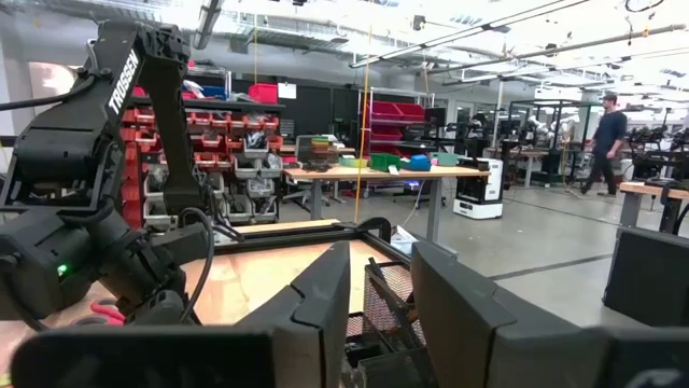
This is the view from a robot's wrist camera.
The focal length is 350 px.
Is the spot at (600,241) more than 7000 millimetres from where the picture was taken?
no
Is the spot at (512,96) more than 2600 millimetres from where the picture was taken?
yes
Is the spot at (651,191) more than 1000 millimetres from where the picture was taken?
yes
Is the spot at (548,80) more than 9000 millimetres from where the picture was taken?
no
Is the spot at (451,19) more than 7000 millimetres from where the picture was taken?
no
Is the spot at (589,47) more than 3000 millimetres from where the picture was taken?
yes
